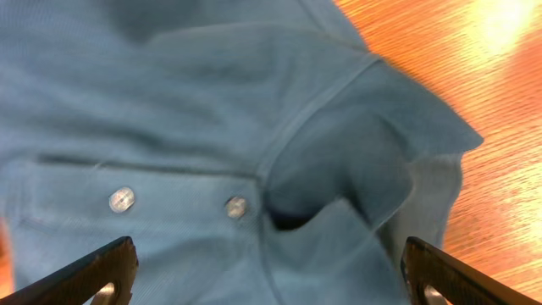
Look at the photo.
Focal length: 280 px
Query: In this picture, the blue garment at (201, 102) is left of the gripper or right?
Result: Left.
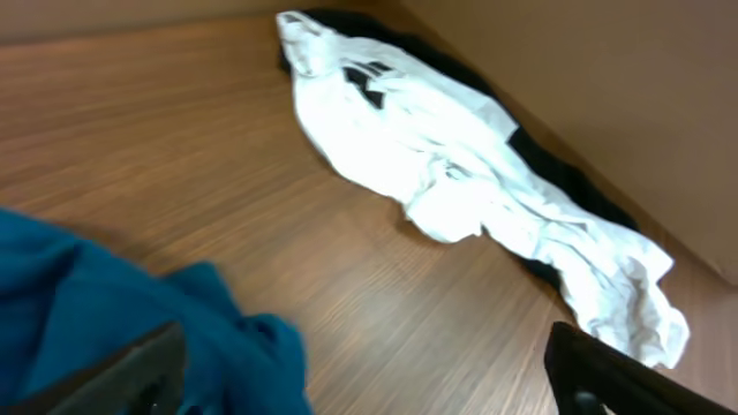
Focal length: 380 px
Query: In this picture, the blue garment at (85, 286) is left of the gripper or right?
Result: Left.
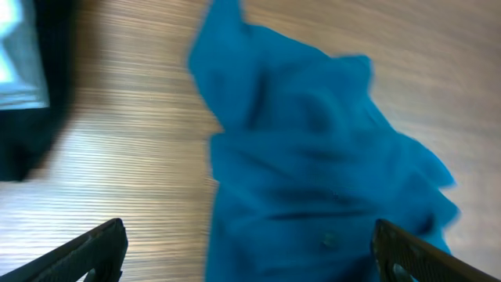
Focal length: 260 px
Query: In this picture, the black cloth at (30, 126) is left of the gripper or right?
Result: Left.
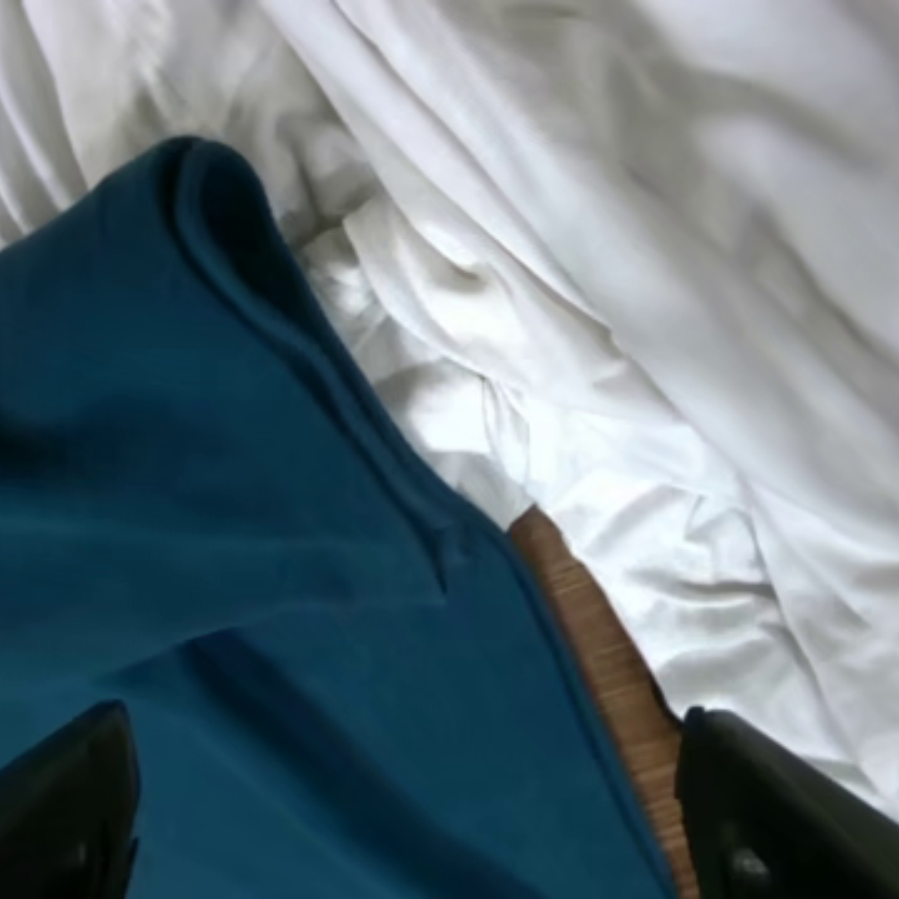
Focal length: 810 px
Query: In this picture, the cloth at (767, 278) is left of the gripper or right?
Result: Right.
